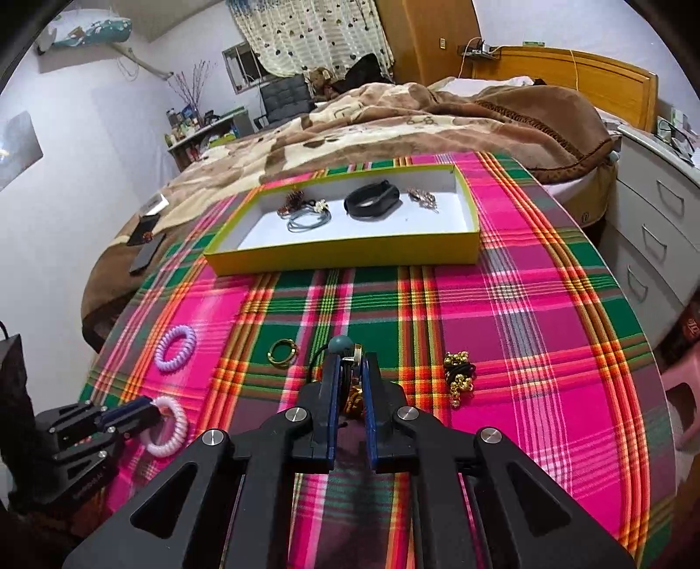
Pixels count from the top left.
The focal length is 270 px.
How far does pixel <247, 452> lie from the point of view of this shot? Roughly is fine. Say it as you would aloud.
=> Six centimetres
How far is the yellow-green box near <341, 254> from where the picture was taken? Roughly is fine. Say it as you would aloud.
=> Twenty-three centimetres
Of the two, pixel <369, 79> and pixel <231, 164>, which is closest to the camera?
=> Pixel <231, 164>
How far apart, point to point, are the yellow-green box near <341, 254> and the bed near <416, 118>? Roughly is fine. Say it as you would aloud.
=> Eighty-eight centimetres
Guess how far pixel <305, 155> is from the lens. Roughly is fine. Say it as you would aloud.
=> Seventy-four centimetres
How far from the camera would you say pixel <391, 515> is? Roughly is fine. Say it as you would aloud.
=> Ten centimetres
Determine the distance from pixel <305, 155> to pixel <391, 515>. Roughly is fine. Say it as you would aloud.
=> Eighty-five centimetres
